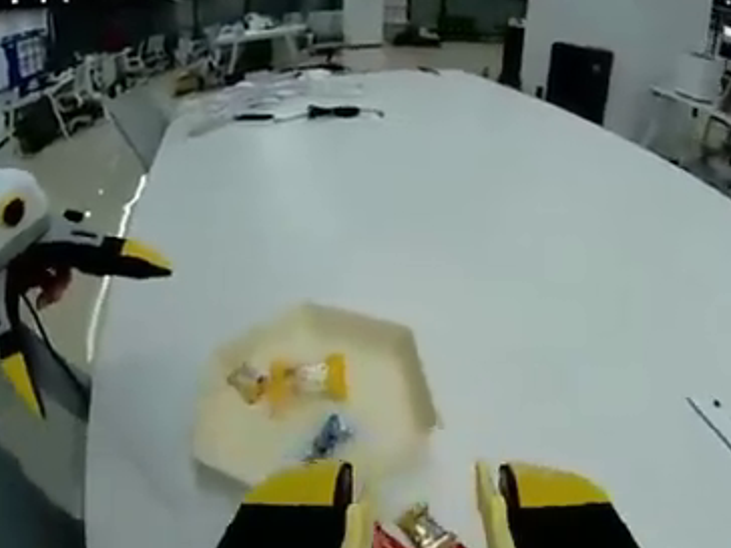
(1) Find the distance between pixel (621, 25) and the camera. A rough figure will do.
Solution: 2.0 m
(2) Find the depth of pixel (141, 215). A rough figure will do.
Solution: 0.7 m
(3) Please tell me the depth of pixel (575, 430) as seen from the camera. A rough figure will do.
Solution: 0.3 m
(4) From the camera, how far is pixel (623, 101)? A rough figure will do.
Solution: 2.2 m
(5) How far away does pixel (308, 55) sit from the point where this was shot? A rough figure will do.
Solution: 5.1 m
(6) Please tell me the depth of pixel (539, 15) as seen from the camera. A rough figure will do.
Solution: 2.6 m
